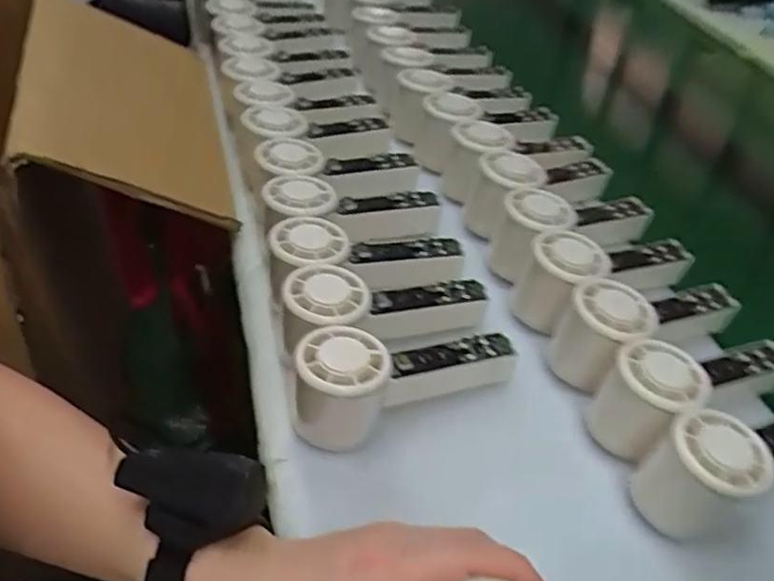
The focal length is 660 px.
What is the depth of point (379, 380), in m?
0.40
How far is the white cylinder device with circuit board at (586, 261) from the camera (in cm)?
49.4
